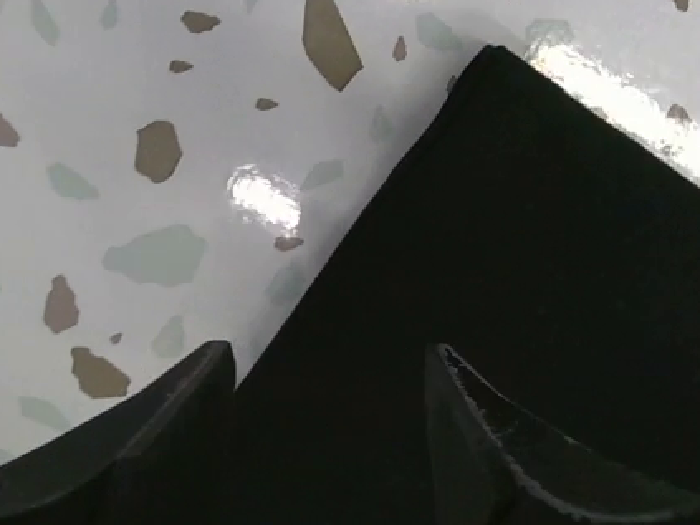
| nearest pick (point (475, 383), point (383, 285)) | point (475, 383) |
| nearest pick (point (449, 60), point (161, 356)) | point (449, 60) |
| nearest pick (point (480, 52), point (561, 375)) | point (480, 52) |
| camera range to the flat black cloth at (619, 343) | 19.4cm |
